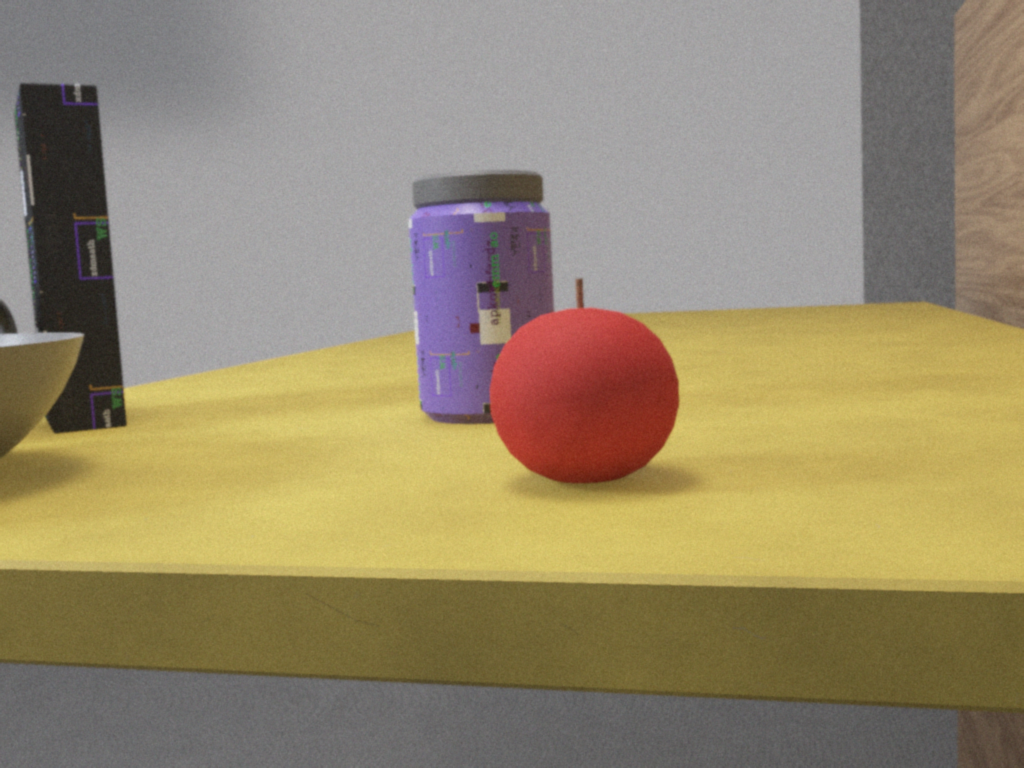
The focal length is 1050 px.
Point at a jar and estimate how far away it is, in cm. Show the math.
Location: (474, 281)
Endpoints: (477, 171), (488, 423)
Size in pixels = sqrt((488 - 477)^2 + (423 - 171)^2) = 252 px
Actual size ≈ 11.9 cm
Distance = focal length * actual size / size in pixels = 1050 * 11.9 / 252 = 49.6 cm
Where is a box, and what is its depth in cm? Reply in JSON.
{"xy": [71, 246], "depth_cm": 54.6}
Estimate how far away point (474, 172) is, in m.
0.494
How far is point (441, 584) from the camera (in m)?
0.260
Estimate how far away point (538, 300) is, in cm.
50.9
